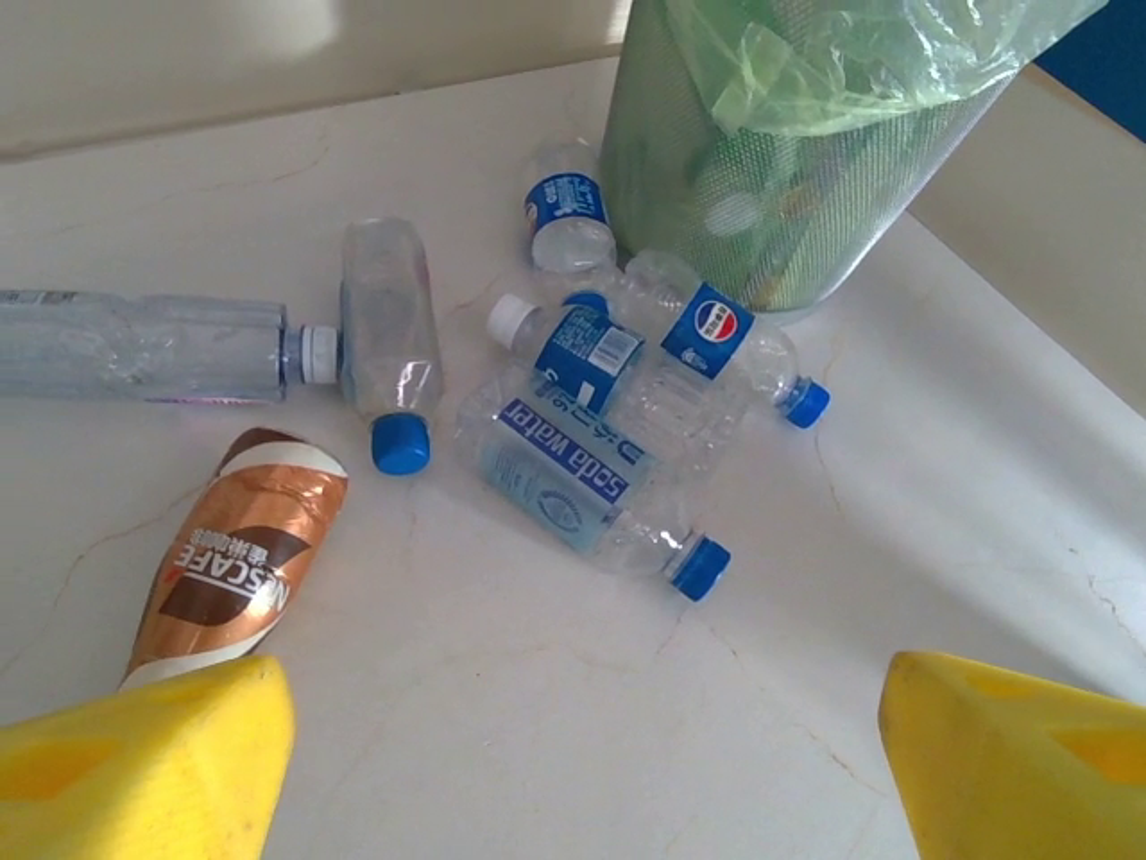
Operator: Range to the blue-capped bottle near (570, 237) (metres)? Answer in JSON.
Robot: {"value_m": 0.470}
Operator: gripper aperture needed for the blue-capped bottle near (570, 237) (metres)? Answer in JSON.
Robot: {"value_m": 0.053}
